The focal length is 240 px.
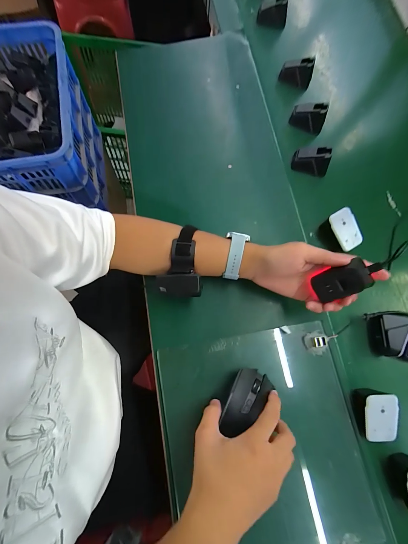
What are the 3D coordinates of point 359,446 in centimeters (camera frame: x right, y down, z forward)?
(22.7, 25.8, 34.5)

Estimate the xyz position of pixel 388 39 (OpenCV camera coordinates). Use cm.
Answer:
(67.1, -84.1, 96.9)

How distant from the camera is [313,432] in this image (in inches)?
14.40

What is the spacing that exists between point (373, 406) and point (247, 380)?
0.181 metres

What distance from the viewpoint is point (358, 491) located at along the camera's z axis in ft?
1.052

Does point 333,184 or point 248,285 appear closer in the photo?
point 248,285

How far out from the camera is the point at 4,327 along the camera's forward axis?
0.216 m

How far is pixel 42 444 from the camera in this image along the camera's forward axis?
25.3 cm

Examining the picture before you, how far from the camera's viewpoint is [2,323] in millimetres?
215

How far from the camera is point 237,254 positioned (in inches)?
14.27

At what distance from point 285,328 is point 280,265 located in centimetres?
11.0

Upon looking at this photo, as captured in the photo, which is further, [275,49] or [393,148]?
[393,148]

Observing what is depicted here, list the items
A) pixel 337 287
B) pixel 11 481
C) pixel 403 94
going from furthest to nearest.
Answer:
pixel 403 94
pixel 337 287
pixel 11 481

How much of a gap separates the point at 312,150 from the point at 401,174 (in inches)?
22.66

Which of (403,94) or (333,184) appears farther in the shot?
(333,184)

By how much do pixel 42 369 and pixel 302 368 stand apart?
0.384 meters

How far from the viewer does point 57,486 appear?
255 mm

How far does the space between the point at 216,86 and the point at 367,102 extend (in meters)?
0.610

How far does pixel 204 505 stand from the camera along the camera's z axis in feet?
0.769

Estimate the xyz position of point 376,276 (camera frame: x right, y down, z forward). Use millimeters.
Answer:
(220, 8, 319)

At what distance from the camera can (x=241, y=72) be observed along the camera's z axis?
54.4 cm

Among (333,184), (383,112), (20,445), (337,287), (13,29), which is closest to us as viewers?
(20,445)

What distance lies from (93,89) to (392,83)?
126.0 cm
